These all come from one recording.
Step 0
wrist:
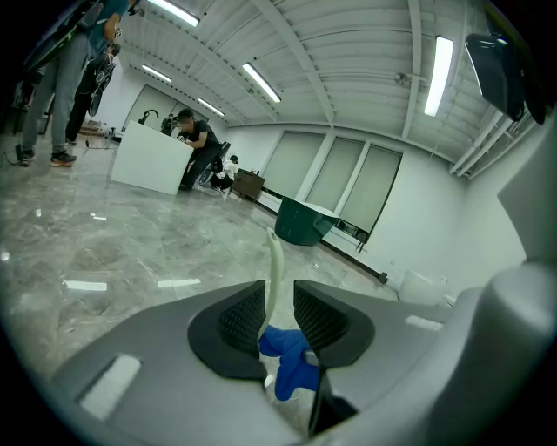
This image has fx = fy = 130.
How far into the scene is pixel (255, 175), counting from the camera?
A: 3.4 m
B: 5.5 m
A
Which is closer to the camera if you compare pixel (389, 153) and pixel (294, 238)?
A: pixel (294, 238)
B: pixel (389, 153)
A
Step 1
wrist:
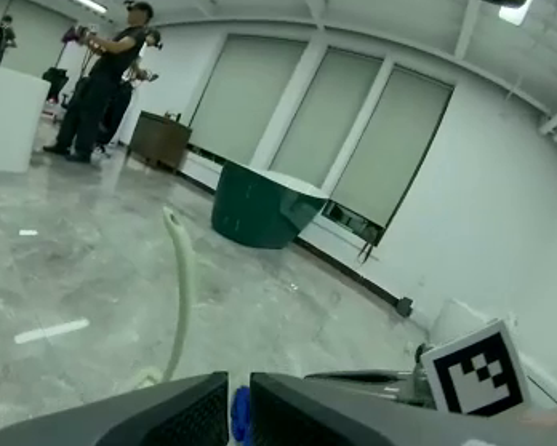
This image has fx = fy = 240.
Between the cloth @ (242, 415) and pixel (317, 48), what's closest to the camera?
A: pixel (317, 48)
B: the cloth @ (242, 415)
B
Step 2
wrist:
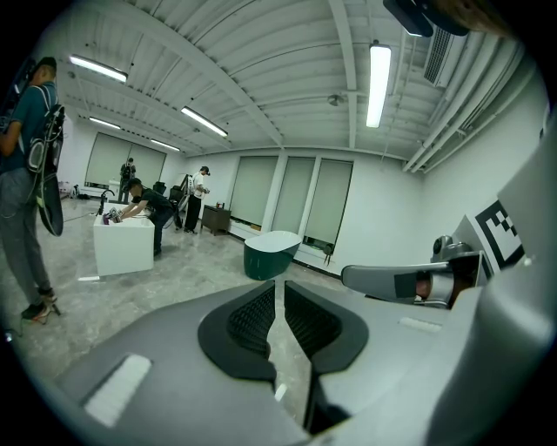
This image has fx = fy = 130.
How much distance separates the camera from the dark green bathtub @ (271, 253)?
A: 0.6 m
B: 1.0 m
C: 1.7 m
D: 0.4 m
C
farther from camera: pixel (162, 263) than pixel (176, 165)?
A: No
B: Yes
A
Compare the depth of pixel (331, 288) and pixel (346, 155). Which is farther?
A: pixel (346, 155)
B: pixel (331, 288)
A
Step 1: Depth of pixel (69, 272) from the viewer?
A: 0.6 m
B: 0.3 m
A
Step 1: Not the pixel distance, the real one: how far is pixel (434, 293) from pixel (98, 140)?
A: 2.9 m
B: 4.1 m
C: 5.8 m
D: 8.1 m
B
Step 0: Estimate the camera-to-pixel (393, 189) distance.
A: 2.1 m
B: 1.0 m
A
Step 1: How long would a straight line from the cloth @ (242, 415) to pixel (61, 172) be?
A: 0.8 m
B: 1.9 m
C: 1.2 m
B
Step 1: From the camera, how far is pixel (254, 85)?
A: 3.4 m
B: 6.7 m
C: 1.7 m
A
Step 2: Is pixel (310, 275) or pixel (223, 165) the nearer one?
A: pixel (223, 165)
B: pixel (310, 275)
B
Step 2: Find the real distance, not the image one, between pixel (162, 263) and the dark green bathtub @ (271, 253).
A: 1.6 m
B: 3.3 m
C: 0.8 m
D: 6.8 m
A
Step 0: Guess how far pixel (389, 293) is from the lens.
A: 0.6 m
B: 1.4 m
B
